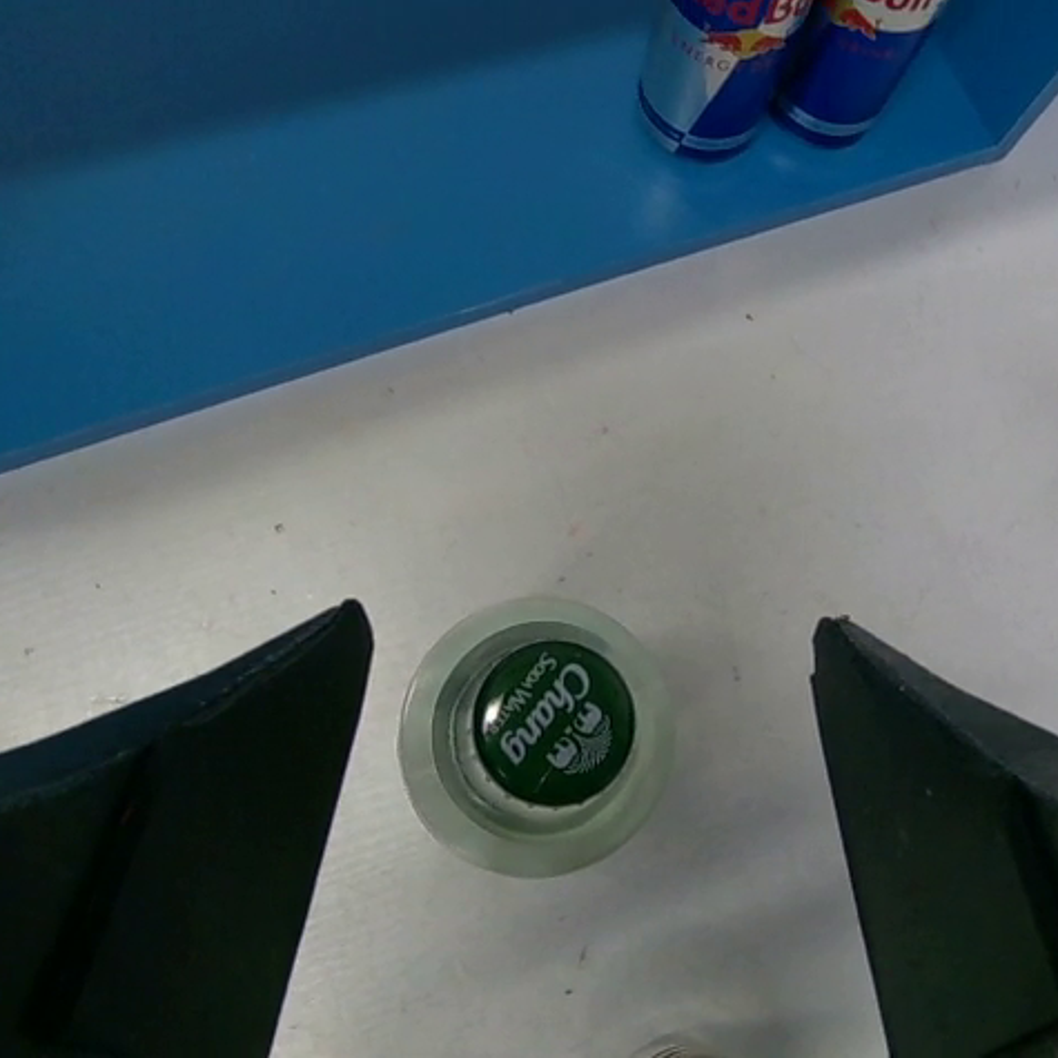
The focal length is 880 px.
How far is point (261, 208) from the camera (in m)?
0.329
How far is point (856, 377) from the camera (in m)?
0.357
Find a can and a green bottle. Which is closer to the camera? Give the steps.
Can: at (711, 67), depth ≈ 30.9 cm
Green bottle: at (540, 729), depth ≈ 14.1 cm
Comparison: 14.1 < 30.9
Answer: green bottle
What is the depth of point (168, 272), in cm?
31.7
